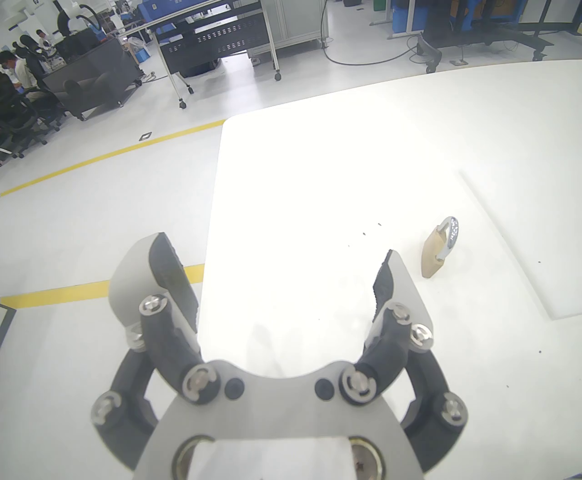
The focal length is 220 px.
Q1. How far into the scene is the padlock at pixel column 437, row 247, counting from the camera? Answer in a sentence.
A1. The z-distance from the camera to the padlock at pixel column 437, row 247 is 0.198 meters.

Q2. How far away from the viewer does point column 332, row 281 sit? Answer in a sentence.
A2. Along the camera's viewing axis, point column 332, row 281 is 0.238 meters out.

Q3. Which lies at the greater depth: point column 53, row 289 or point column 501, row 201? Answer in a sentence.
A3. Of the two, point column 53, row 289 and point column 501, row 201, the farther is point column 53, row 289.

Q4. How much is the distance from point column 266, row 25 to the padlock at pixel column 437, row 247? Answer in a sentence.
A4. The segment joining point column 266, row 25 and the padlock at pixel column 437, row 247 has a length of 2.797 meters.

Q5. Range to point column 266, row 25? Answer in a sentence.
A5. In this image, the depth of point column 266, row 25 is roughly 2.014 meters.

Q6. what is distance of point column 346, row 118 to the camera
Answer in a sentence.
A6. The camera is separated from point column 346, row 118 by 0.392 meters.

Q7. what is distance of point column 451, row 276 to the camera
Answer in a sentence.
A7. The distance from the camera to point column 451, row 276 is 0.216 meters.

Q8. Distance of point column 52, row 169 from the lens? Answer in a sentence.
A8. In camera coordinates, point column 52, row 169 has a depth of 2.418 meters.

